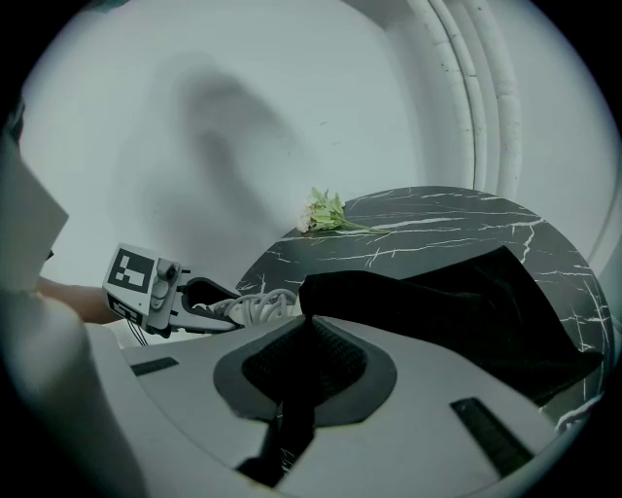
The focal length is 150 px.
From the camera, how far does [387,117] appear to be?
0.472 metres

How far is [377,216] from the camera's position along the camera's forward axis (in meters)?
0.370

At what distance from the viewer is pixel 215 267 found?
407 millimetres

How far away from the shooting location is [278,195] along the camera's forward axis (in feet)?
1.430

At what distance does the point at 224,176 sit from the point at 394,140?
2.288 feet

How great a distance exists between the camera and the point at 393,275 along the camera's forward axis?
21.2 cm

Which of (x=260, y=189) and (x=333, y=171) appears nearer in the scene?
(x=260, y=189)

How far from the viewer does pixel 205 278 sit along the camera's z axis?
20.6 centimetres

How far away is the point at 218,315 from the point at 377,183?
0.678 meters

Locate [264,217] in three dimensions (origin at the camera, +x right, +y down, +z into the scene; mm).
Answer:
(-144, -91, 439)

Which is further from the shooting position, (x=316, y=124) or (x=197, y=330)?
(x=316, y=124)

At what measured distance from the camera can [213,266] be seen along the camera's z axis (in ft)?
1.324

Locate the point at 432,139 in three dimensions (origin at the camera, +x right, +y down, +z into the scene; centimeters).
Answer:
(63.2, -55.9, 53.1)

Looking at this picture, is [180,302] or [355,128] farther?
[355,128]

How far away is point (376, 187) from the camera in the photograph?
57.2cm

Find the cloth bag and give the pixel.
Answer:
(466, 302)

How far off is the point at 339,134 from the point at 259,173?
0.310m

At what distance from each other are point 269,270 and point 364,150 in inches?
21.74
